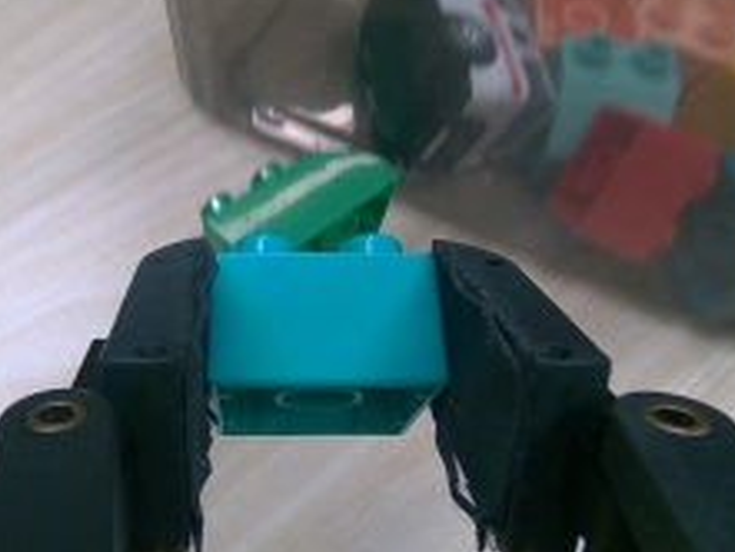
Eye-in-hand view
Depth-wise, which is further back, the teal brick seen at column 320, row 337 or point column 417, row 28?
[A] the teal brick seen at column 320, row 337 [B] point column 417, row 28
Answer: B
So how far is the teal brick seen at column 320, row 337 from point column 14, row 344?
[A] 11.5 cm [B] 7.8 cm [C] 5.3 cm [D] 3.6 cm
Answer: A
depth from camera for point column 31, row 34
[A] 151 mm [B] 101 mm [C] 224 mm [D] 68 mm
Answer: C
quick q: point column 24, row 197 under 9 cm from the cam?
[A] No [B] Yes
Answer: A
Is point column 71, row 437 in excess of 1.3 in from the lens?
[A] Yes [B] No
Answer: A
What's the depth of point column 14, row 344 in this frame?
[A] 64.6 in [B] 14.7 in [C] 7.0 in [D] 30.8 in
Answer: C
